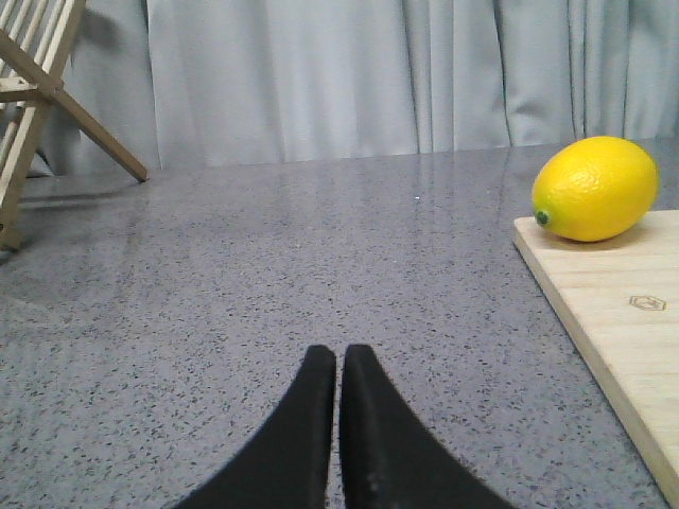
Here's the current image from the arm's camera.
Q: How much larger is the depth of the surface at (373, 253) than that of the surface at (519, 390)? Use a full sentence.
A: The extra depth of the surface at (373, 253) over the surface at (519, 390) is 16.9 centimetres.
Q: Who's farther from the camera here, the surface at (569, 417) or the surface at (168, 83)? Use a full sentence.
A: Of the surface at (569, 417) and the surface at (168, 83), the more distant from the viewpoint is the surface at (168, 83).
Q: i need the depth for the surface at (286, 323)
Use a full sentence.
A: The surface at (286, 323) sits 33.1 centimetres from the camera.
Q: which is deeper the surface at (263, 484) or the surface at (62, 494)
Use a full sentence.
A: Measured from the camera, the farther of the surface at (263, 484) and the surface at (62, 494) is the surface at (62, 494).
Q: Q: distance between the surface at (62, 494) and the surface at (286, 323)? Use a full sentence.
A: A straight line from the surface at (62, 494) to the surface at (286, 323) would be 14.8 centimetres long.
